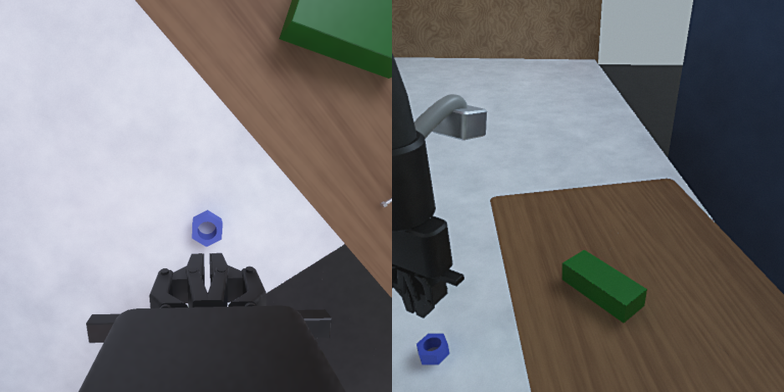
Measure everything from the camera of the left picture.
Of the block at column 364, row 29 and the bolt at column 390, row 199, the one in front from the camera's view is the block.
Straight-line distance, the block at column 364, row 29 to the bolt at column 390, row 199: 137 mm.
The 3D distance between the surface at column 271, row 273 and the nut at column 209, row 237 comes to 73 mm.
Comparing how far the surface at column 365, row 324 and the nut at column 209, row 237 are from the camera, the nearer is the nut at column 209, row 237.
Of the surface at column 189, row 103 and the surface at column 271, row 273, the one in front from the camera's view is the surface at column 189, row 103.
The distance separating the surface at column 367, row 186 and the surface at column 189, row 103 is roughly 170 mm.
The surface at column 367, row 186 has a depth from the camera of 194 mm.
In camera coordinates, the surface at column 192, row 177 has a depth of 197 mm.
